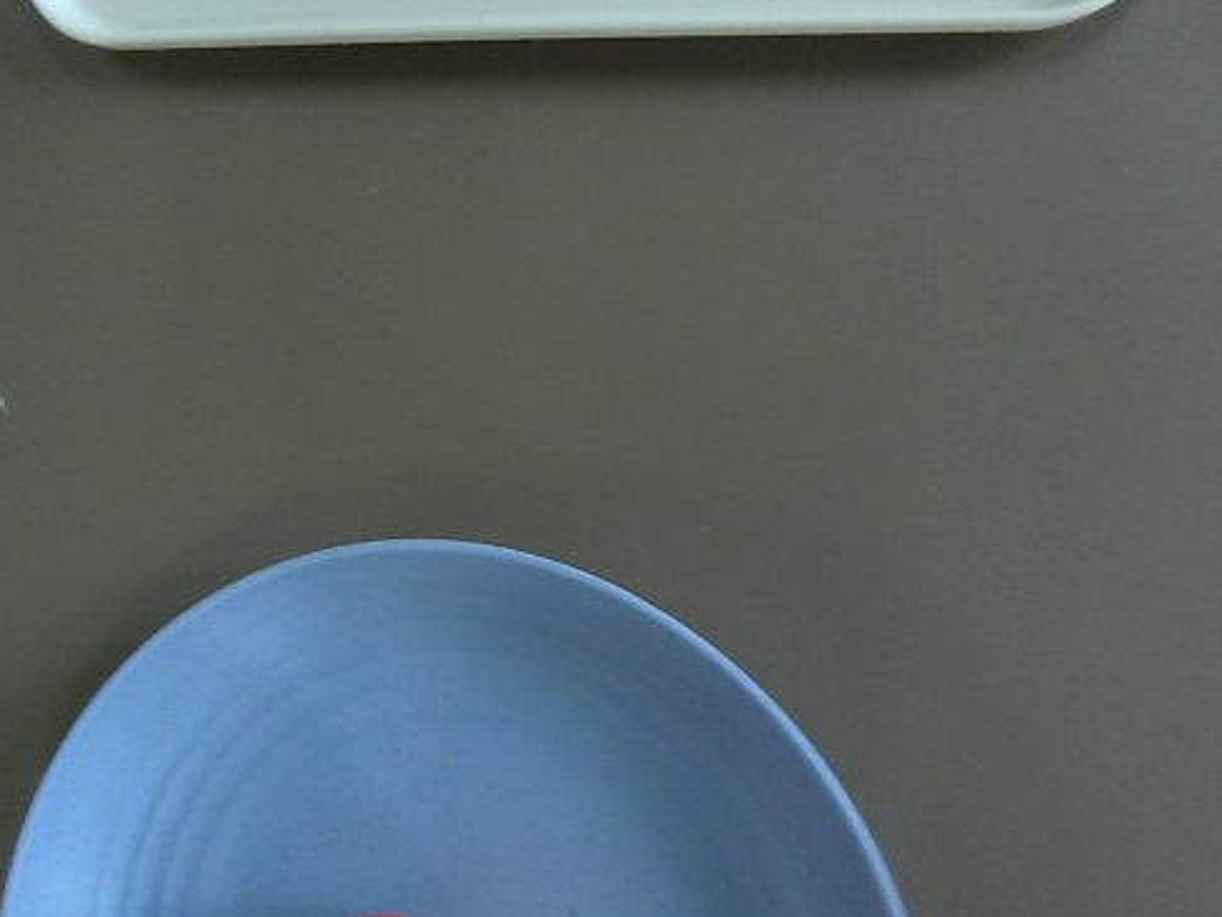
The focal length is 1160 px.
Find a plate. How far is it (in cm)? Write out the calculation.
Location: (462, 736)
Edge pixels: (64, 745), (807, 745)
Size in the image = 807 − 64 = 743 px
Real size ≈ 17.6 cm
Distance from the camera = focal length × real size ÷ size in the image = 1160 × 17.6 ÷ 743 = 27.5 cm
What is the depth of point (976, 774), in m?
0.262
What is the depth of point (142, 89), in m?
0.339
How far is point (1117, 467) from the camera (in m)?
0.262
